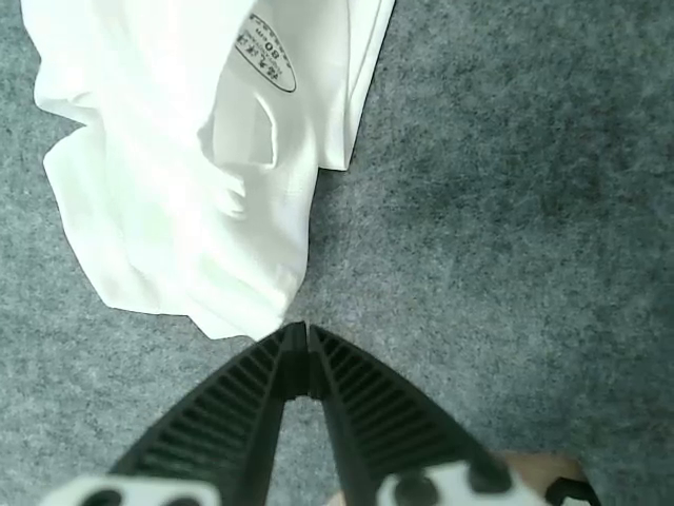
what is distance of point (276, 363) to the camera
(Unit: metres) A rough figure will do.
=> 0.11 m
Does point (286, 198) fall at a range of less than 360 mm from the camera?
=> yes
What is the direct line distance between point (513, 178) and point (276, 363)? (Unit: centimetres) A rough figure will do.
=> 13 cm
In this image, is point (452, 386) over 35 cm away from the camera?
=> no
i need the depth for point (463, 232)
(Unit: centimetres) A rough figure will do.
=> 19 cm
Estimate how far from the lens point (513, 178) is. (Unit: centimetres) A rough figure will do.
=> 19 cm
